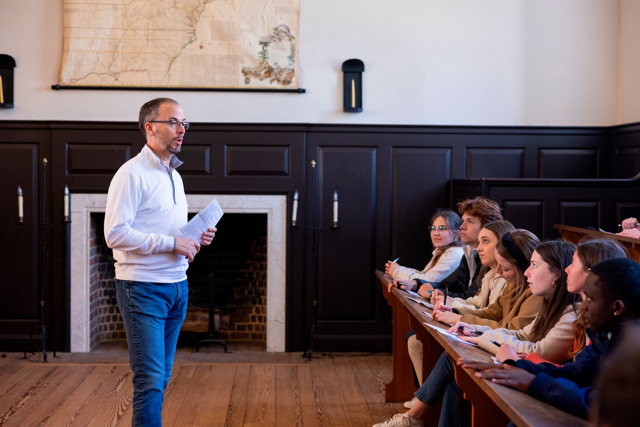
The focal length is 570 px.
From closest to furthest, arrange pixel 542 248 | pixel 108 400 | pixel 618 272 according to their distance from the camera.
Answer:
pixel 618 272 < pixel 542 248 < pixel 108 400

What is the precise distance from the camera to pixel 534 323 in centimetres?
221

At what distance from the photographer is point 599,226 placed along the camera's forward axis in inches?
166

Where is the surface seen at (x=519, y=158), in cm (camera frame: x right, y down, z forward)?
(173, -48, 492)

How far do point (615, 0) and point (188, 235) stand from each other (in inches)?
170

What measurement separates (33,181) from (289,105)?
2240 mm

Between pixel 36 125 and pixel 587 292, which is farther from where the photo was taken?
pixel 36 125

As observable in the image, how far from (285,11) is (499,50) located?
1.86m

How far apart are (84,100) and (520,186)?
11.7 ft

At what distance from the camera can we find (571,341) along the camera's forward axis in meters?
1.99

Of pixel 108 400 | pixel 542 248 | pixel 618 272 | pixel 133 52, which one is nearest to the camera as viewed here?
pixel 618 272

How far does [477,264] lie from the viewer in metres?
3.32

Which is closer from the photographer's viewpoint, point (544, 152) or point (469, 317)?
point (469, 317)

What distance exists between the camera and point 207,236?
2.58 meters

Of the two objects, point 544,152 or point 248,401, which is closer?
point 248,401

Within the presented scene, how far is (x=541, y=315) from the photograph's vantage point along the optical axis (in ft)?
7.16

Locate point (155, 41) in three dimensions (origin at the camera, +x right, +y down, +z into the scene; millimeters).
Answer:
(-1365, -1425, 4711)

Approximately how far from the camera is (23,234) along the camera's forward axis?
4762 millimetres

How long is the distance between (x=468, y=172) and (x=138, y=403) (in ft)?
11.4

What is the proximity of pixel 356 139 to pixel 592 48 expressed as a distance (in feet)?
7.12

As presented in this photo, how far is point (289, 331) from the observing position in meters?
4.88

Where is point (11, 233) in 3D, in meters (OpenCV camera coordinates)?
(-2.59, 0.16, 4.75)

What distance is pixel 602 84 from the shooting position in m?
4.88
